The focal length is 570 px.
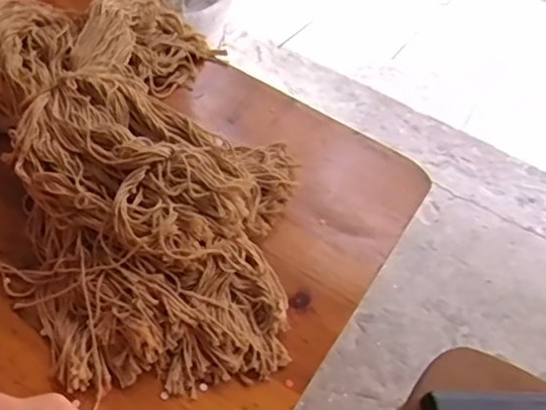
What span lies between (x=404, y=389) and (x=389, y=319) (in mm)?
150

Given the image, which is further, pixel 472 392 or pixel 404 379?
pixel 404 379

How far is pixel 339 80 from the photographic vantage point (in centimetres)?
165.7

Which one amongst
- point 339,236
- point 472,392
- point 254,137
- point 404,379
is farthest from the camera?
point 404,379

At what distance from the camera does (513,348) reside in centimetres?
129.0

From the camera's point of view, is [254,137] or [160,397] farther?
[254,137]

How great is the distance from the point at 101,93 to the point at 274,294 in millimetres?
203

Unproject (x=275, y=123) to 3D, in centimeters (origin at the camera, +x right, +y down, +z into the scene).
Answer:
(0.1, -7.4, 54.3)

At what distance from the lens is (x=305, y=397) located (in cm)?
112.1

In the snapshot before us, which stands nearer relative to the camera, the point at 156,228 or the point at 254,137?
the point at 156,228

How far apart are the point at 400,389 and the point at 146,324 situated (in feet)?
2.969

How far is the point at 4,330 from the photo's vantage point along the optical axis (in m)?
0.377

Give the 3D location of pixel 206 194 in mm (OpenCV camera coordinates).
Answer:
(-47, -8, 403)

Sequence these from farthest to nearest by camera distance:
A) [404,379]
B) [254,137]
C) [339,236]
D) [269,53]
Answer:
[269,53] > [404,379] > [254,137] > [339,236]

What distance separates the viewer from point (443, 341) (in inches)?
49.49

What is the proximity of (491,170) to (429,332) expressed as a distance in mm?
509

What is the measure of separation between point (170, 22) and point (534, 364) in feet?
3.523

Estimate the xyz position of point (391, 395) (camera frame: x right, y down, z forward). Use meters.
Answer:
(0.222, 0.368, 1.164)

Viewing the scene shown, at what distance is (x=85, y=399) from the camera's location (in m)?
0.360

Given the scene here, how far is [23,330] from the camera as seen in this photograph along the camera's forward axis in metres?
0.380

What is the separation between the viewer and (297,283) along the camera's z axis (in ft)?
1.483

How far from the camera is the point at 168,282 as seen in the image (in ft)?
1.275

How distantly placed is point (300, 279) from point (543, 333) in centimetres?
106.1
